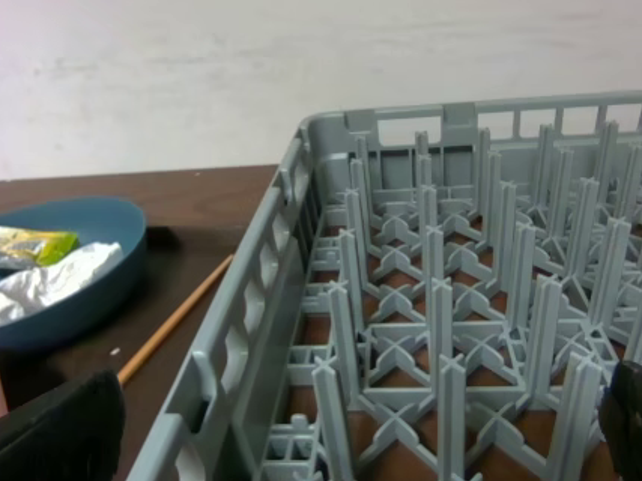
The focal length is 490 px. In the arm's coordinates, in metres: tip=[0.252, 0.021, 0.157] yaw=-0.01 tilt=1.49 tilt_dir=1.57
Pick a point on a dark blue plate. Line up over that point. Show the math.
Dark blue plate: pixel (107, 221)
Where the gripper would land: below the image
Gap right in the image ≈ -0.254 m
Gap up in the image ≈ 0.339 m
Image right, in the arm's axes = (cos(yaw), sin(yaw)) = (cos(-0.01), sin(-0.01)) = (1.000, -0.010)
Image up, in the arm's axes = (-sin(yaw), cos(yaw)) = (0.010, 1.000)
Move = gap right * image right + gap up * image up = -0.254 * (1.000, -0.010) + 0.339 * (0.010, 1.000) = (-0.251, 0.342) m
Goal = tip + move = (0.252, 0.021) + (-0.251, 0.342) = (0.001, 0.363) m
Length of the move = sqrt((-0.251)^2 + 0.342^2) = 0.424 m
Already lined up (within 0.02 m)? 0.424 >= 0.02, so no
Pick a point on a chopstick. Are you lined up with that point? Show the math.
Chopstick: pixel (154, 343)
Where the gripper would land: below the image
Gap right in the image ≈ -0.166 m
Gap up in the image ≈ 0.199 m
Image right, in the arm's axes = (cos(yaw), sin(yaw)) = (cos(-0.01), sin(-0.01)) = (1.000, -0.010)
Image up, in the arm's axes = (-sin(yaw), cos(yaw)) = (0.010, 1.000)
Move = gap right * image right + gap up * image up = -0.166 * (1.000, -0.010) + 0.199 * (0.010, 1.000) = (-0.164, 0.201) m
Goal = tip + move = (0.252, 0.021) + (-0.164, 0.201) = (0.088, 0.222) m
Length of the move = sqrt((-0.164)^2 + 0.201^2) = 0.259 m
Lined up (within 0.02 m)? 0.259 >= 0.02, so no
